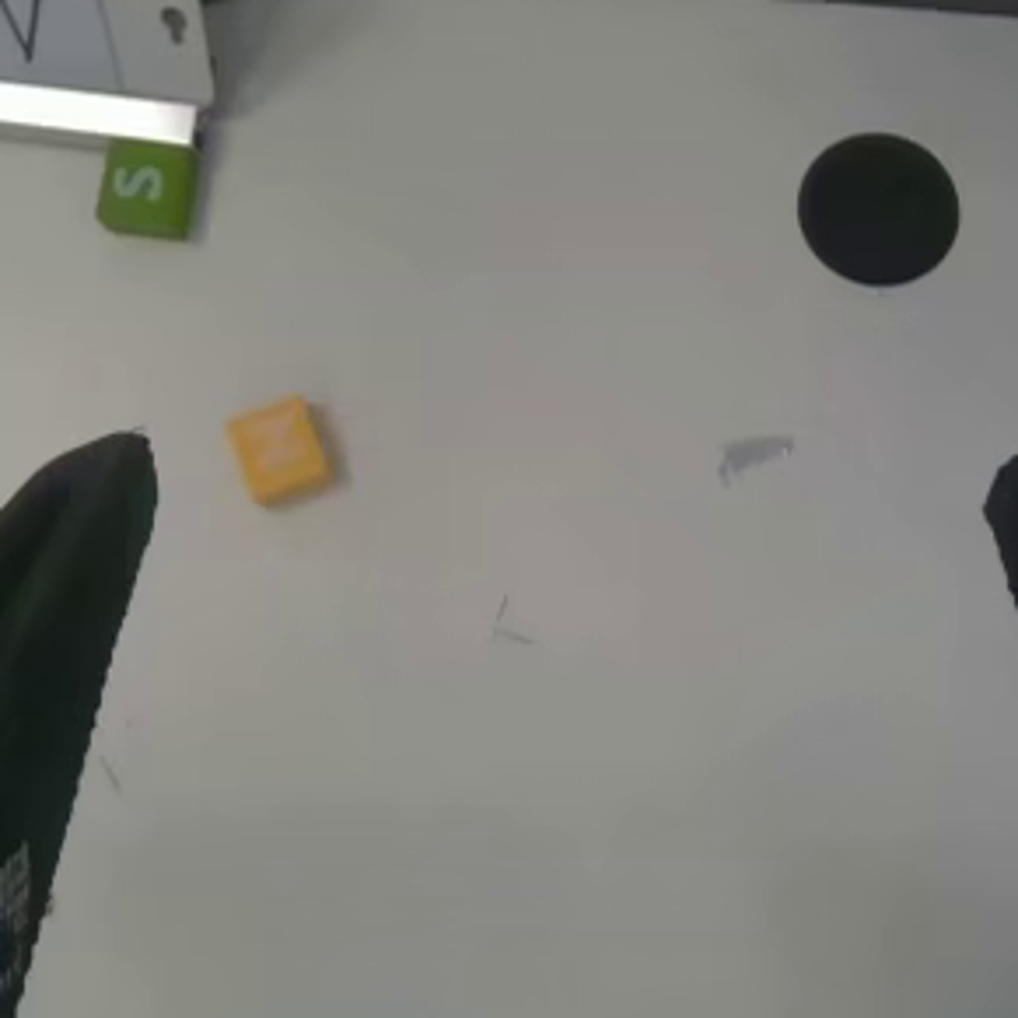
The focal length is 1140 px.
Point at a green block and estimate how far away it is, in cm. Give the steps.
Pixel: (145, 208)
Edge pixels: (101, 183), (195, 194)
Apparent size = √((195 - 101)² + (194 - 183)²) = 95 px
Actual size ≈ 3.4 cm
Distance = focal length · actual size / apparent size = 1140 · 3.4 / 95 = 40.8 cm
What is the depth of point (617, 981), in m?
0.382
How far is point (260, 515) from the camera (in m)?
0.405
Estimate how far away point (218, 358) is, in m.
0.413
